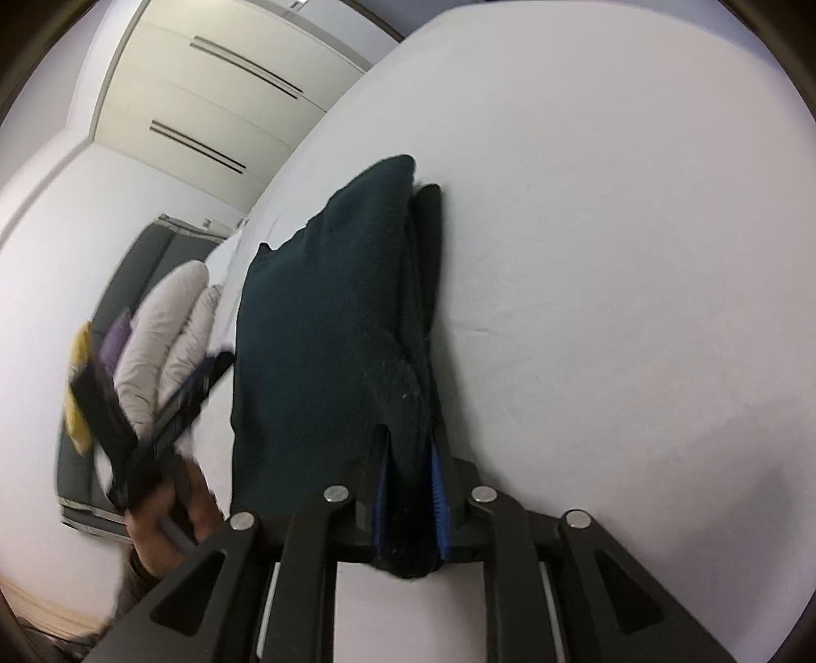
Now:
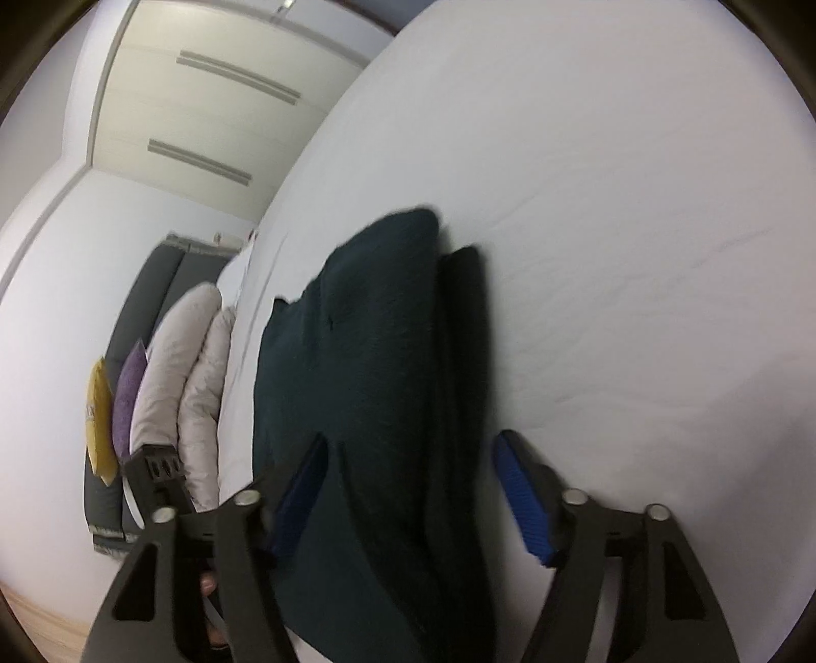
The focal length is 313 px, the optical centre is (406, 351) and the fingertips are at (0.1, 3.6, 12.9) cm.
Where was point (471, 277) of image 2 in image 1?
[433, 203]
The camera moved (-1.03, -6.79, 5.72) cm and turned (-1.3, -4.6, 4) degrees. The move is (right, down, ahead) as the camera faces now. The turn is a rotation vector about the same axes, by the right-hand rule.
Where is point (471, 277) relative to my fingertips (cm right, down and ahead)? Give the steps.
In image 1: (433, 203)
Lens distortion: too large to triangulate
Depth by eye ≈ 13.4 cm
Right of the camera ≈ 2.9 cm
Down from the camera ≈ -3.3 cm
From the fingertips = (right, down, depth) − fingertips = (2.9, -3.3, 13.4) − (0.1, 3.6, 12.9) = (2.8, -6.9, 0.5) cm
Between the fingers? no
